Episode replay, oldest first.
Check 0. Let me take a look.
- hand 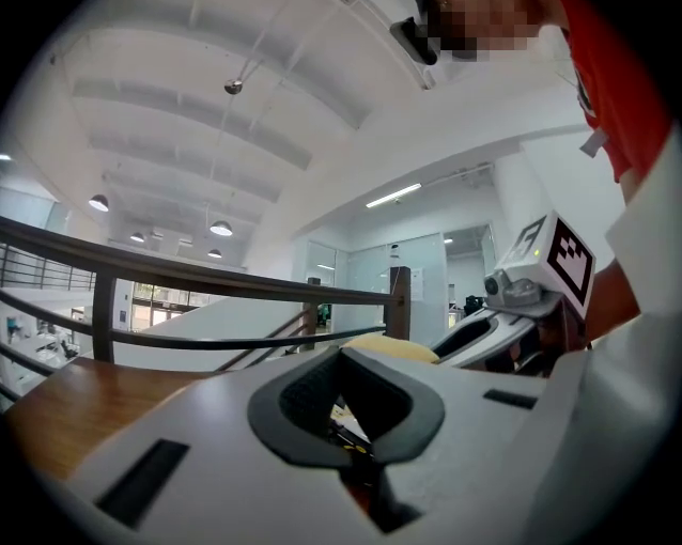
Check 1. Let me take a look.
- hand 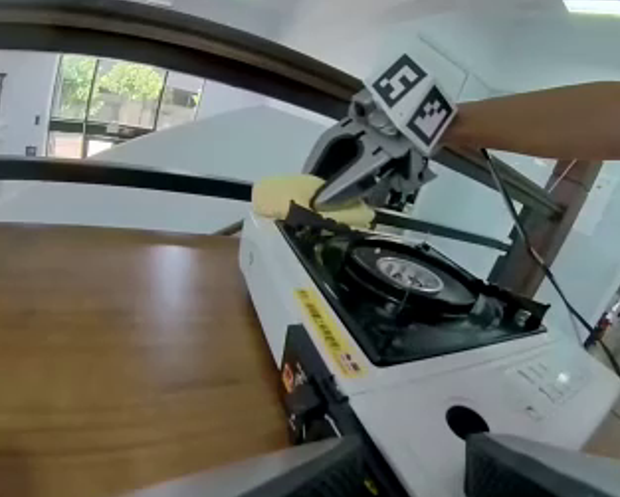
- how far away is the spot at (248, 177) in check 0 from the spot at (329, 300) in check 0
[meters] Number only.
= 4.37
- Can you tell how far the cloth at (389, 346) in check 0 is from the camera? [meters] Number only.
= 0.13
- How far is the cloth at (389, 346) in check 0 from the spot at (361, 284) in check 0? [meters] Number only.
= 4.11
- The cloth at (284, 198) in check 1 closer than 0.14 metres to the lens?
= No.
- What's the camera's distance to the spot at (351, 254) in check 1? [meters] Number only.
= 0.25
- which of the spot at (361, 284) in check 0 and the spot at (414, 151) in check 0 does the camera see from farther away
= spot at (361, 284) in check 0
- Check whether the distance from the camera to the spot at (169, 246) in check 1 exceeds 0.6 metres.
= No.
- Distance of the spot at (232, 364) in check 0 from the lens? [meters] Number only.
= 1.61
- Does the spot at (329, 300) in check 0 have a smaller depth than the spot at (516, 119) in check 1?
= No.
